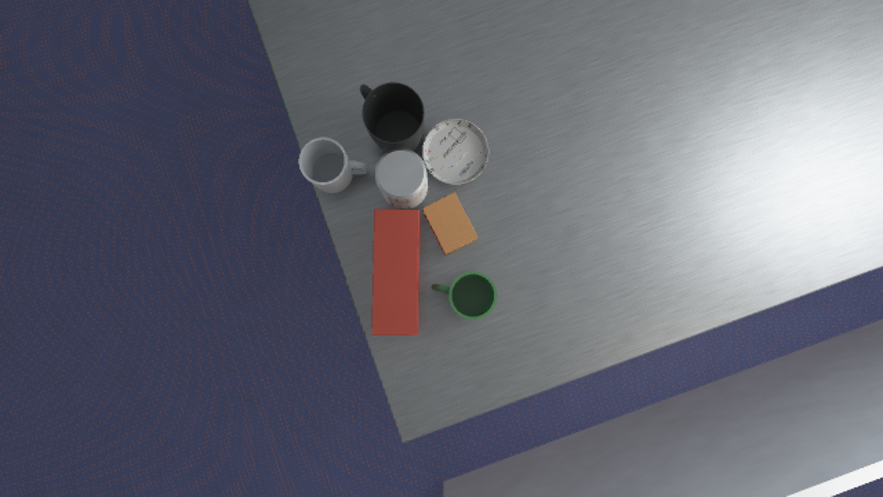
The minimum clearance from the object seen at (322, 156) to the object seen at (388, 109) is 3 centimetres.
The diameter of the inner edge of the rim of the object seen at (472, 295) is 6 centimetres.
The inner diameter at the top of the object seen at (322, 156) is 6 centimetres.
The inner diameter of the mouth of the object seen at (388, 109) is 9 centimetres.
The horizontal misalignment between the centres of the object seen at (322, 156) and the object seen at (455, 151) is 20 centimetres.
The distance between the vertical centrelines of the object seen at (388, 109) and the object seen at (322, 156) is 12 centimetres.
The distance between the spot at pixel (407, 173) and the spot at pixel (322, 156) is 18 centimetres.
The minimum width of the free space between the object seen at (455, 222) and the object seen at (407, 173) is 1 centimetre.
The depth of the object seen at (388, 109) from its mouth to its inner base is 11 centimetres.
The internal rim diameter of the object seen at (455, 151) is 10 centimetres.
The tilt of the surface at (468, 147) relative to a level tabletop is 0 degrees.
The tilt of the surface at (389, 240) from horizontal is 0 degrees.
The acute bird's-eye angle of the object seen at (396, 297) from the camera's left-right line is 89 degrees.
